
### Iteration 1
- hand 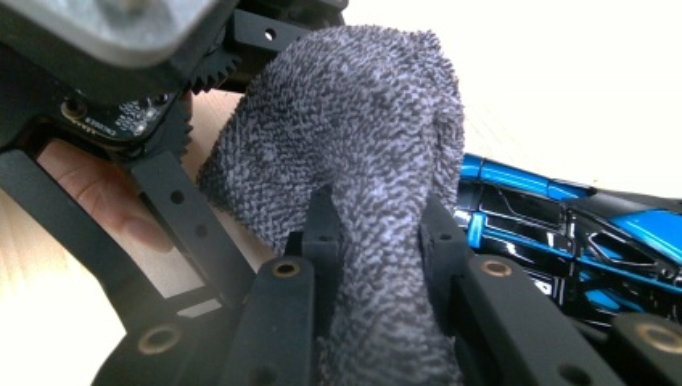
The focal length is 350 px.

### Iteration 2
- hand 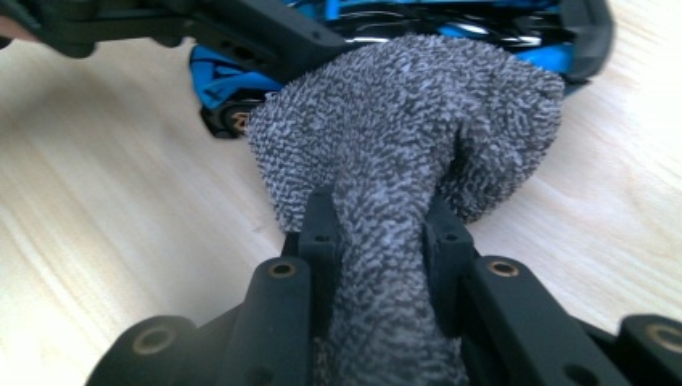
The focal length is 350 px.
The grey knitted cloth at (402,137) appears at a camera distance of 7.2 cm.
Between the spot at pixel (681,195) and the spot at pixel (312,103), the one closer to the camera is the spot at pixel (312,103).
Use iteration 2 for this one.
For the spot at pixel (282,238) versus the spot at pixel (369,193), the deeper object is the spot at pixel (282,238).
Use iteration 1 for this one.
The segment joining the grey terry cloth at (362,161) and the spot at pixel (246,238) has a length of 8.8 cm.
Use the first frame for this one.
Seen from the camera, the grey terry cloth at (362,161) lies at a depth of 7.5 cm.
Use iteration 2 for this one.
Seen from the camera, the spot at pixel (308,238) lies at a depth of 7.2 cm.
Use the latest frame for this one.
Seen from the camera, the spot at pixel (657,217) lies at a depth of 11.8 cm.
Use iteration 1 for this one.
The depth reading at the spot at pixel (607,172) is 14.9 cm.
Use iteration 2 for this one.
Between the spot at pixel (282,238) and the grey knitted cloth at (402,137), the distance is 7.0 cm.
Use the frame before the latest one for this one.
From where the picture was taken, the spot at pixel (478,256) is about 7.0 cm away.
